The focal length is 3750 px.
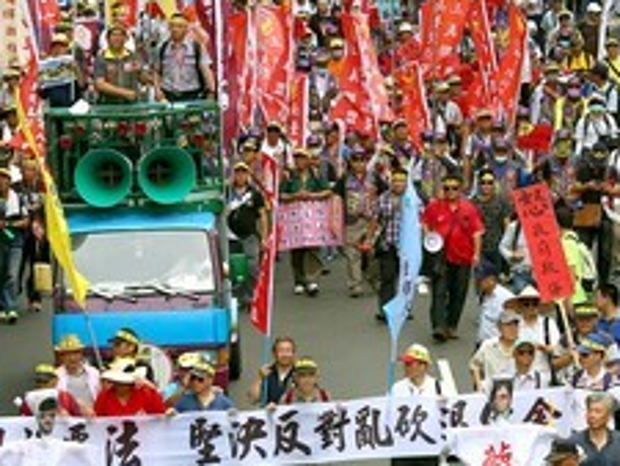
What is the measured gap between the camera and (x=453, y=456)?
866 inches

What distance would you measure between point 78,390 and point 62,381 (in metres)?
0.11

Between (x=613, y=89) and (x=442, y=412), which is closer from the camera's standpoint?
(x=442, y=412)

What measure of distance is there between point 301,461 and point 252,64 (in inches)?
457

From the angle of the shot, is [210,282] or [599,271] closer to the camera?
[210,282]

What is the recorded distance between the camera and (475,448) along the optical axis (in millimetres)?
20640

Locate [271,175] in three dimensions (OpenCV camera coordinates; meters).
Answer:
(-0.31, -0.47, 30.44)

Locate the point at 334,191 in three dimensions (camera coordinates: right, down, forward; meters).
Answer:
(0.20, -0.34, 30.86)

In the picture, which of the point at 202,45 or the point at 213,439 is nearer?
the point at 213,439

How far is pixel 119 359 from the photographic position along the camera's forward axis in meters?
21.5

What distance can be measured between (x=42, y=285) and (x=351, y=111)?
4946mm

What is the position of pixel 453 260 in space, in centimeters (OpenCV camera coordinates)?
(109, 21, 2848)

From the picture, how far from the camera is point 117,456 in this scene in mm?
21192

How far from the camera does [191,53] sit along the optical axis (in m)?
31.7

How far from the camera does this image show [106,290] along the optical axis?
25752 millimetres

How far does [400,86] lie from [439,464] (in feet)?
40.0

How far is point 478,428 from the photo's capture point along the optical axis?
2073cm

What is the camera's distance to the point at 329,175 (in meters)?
31.3

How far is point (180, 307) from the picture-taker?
25609 millimetres

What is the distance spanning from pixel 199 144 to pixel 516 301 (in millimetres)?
5109

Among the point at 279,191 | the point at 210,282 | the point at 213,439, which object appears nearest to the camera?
the point at 213,439

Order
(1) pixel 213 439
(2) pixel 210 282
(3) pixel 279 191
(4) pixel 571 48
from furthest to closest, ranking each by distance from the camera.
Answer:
(4) pixel 571 48, (3) pixel 279 191, (2) pixel 210 282, (1) pixel 213 439

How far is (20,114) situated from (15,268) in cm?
134
